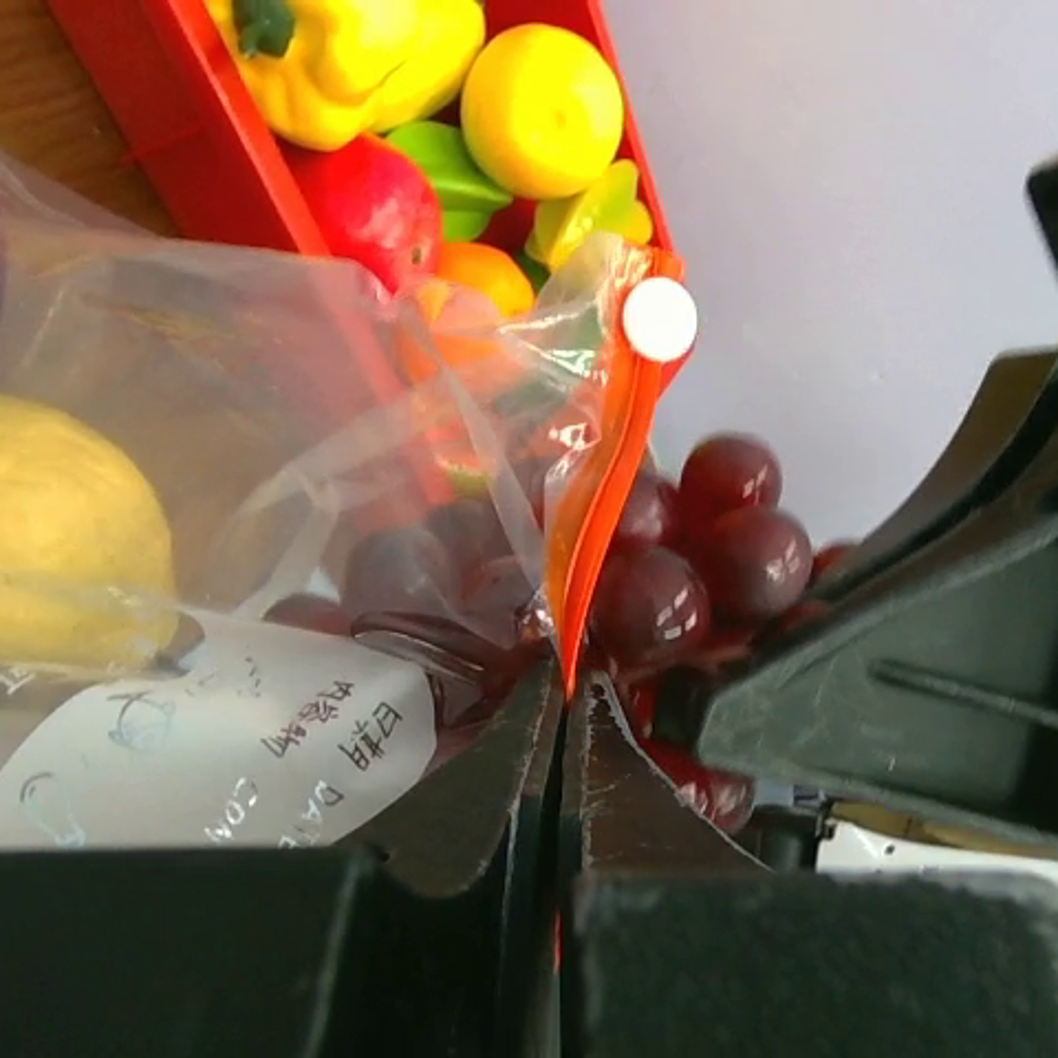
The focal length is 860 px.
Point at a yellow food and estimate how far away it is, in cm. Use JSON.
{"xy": [541, 104], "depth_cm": 38.9}
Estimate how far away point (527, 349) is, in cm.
15.4
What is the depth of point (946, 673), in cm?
16.0
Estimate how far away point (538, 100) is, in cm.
38.9
